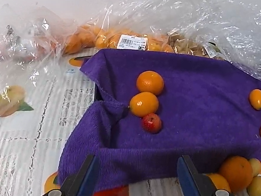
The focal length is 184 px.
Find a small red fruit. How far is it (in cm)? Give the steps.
Position in the image: (152, 123)
Edges: (146, 115), (157, 132)
Span in the image = sqrt((157 - 146)^2 + (132 - 115)^2) = 20 px
Physical span: about 2.4 cm
Depth = focal length * physical span / span in the image = 184 * 2.4 / 20 = 22.1 cm
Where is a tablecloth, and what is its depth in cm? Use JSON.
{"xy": [22, 173], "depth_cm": 15.7}
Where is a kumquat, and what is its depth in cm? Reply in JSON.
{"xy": [257, 99], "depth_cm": 27.6}
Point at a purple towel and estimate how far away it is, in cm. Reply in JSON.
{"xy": [188, 96], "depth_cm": 28.3}
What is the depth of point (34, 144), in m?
0.186
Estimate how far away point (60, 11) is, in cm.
37.8
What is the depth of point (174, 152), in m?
0.165
